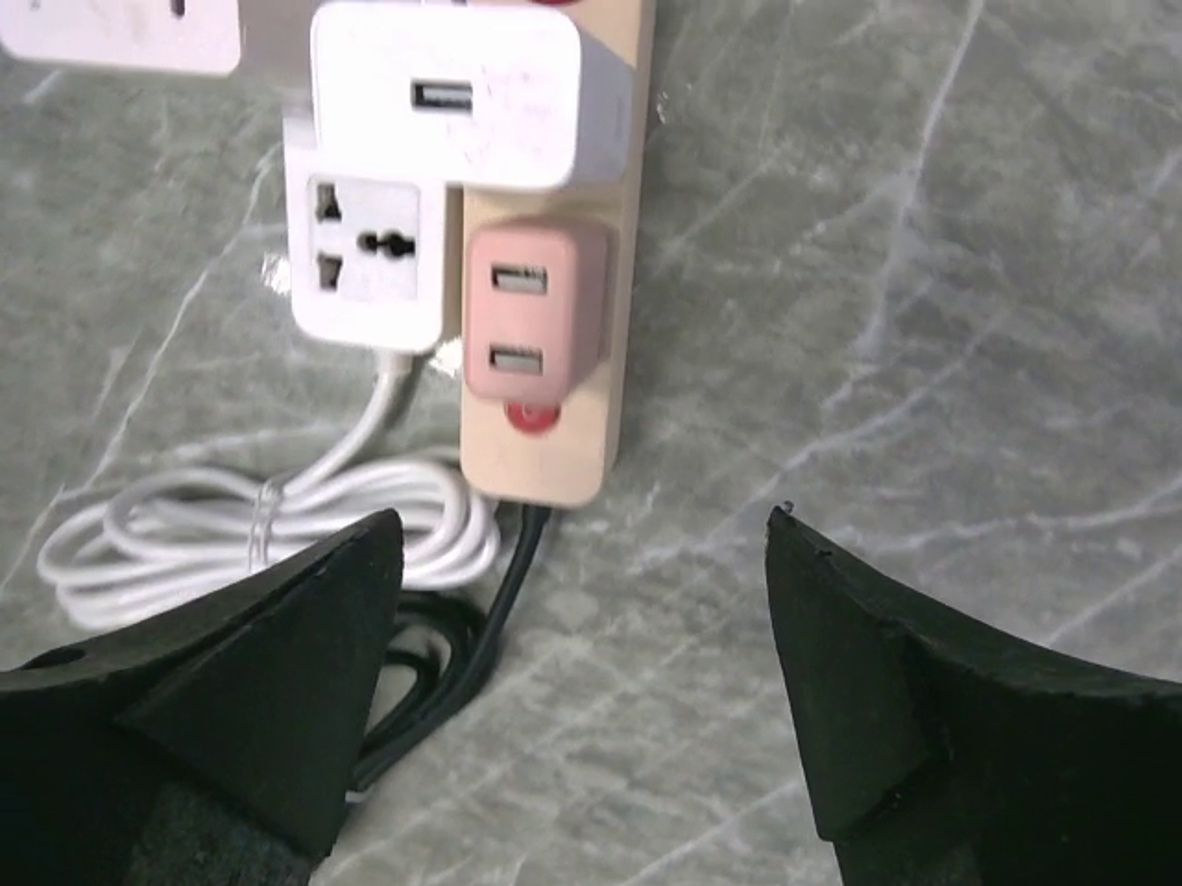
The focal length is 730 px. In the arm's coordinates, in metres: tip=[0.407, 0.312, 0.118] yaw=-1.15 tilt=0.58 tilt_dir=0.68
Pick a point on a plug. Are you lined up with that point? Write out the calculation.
Plug: at (536, 311)
Where the gripper would land: (641, 404)
Gap right in the picture ≈ -0.013 m
Gap up in the picture ≈ 0.041 m
Picture right, in the arm's axes = (cos(yaw), sin(yaw)) = (cos(-1.15), sin(-1.15)) = (0.408, -0.913)
Picture up, in the arm's axes = (-sin(yaw), cos(yaw)) = (0.913, 0.408)
Move = gap right × picture right + gap up × picture up = -0.013 × (0.408, -0.913) + 0.041 × (0.913, 0.408) = (0.032, 0.029) m
Goal = tip + move = (0.407, 0.312) + (0.032, 0.029) = (0.439, 0.341) m
Length of the move = √(0.032² + 0.029²) = 0.043 m
Lined up (within 0.02 m)? 0.043 ≥ 0.02, so no
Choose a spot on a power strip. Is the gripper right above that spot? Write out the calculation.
Power strip: at (573, 460)
Where the gripper would land: (641, 404)
Gap right in the picture ≈ -0.017 m
Gap up in the picture ≈ -0.011 m
Picture right, in the arm's axes = (cos(yaw), sin(yaw)) = (cos(-1.15), sin(-1.15)) = (0.408, -0.913)
Picture up, in the arm's axes = (-sin(yaw), cos(yaw)) = (0.913, 0.408)
Move = gap right × picture right + gap up × picture up = -0.017 × (0.408, -0.913) + (-0.011) × (0.913, 0.408) = (-0.017, 0.011) m
Goal = tip + move = (0.407, 0.312) + (-0.017, 0.011) = (0.390, 0.323) m
Length of the move = √((-0.017)² + 0.011²) = 0.02025 m
Lined up (within 0.02 m)? 0.02025 ≥ 0.02, so no
